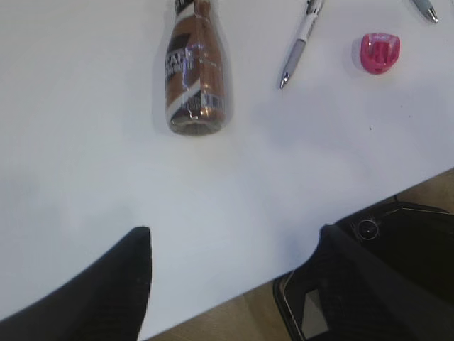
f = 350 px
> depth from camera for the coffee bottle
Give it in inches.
12.9
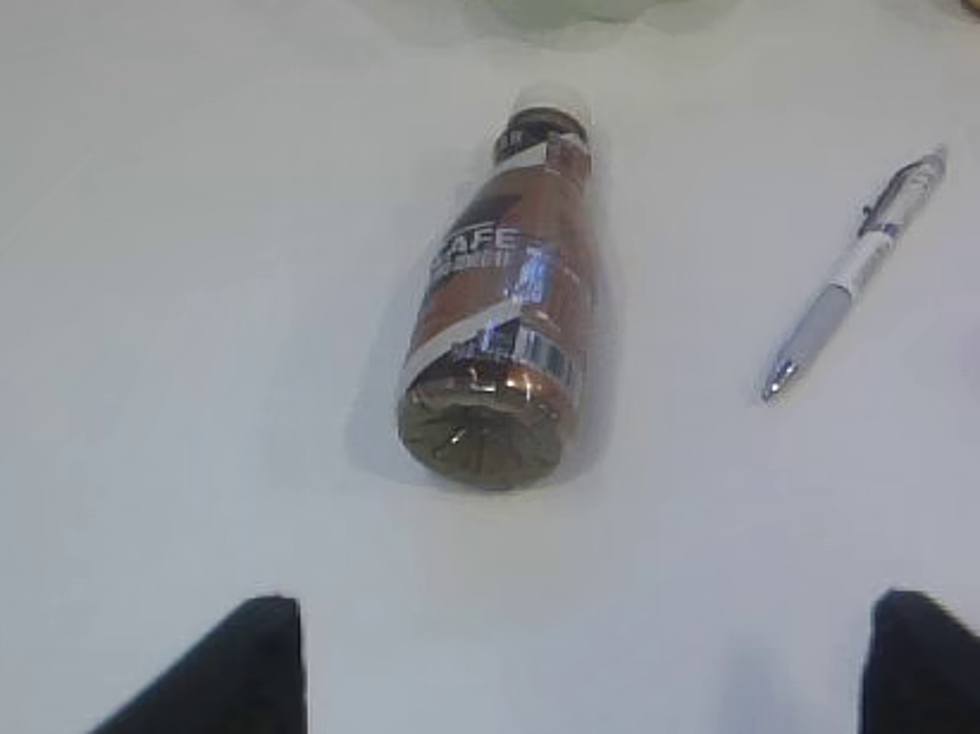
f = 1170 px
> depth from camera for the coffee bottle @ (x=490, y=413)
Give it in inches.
14.1
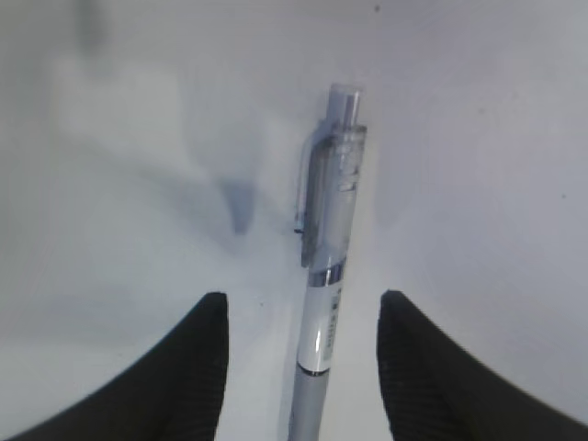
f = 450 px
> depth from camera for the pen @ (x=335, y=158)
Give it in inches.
5.2
